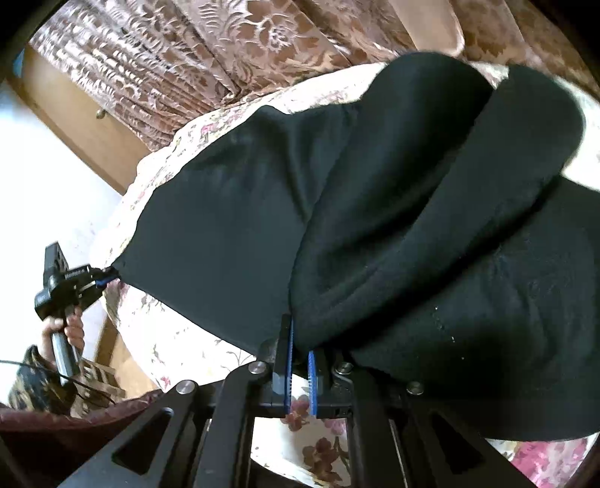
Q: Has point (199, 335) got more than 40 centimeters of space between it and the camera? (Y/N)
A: N
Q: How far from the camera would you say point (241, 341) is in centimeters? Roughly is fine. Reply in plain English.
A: From the lens, point (241, 341) is about 14 centimeters away.
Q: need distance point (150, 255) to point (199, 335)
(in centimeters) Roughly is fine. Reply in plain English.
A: As the crow flies, point (150, 255) to point (199, 335) is 16 centimeters.
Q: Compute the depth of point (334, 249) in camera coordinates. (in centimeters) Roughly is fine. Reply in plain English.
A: The camera is separated from point (334, 249) by 12 centimeters.
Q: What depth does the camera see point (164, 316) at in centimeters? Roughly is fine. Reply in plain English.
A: The camera sees point (164, 316) at a depth of 20 centimeters.
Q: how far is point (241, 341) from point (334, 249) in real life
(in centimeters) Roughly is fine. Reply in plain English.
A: The vector from point (334, 249) to point (241, 341) has a length of 8 centimeters.
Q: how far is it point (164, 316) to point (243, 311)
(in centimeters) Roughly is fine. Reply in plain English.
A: The straight-line distance between point (164, 316) and point (243, 311) is 11 centimeters.
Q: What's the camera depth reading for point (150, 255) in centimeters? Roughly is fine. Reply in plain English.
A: From where the picture was taken, point (150, 255) is about 26 centimeters away.
